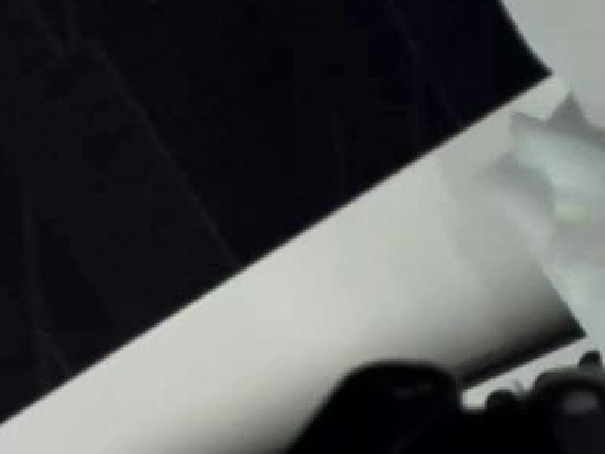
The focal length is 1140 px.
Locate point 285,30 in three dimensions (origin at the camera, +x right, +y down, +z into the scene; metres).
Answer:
(-0.013, -0.178, 1.055)

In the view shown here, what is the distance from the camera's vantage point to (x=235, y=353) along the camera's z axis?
0.262 meters

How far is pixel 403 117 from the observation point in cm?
104.0

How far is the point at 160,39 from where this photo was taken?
1.098m

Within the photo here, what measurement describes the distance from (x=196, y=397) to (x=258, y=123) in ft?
2.728

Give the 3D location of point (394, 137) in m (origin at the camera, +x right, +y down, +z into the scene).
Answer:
(0.084, -0.082, 1.049)

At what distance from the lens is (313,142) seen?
1.077 metres

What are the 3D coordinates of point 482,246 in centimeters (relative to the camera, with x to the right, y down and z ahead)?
(3.7, 0.4, 23.5)

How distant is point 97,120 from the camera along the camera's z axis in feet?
3.750

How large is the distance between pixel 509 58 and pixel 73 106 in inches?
16.52

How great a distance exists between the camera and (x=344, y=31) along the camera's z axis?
1.037m

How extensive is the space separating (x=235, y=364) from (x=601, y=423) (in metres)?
0.155

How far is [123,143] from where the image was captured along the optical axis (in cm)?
114.0

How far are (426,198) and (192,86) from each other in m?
0.881

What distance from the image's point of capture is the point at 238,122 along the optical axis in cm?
109.5

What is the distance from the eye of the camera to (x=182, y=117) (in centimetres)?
111.3

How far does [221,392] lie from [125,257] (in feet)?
3.019
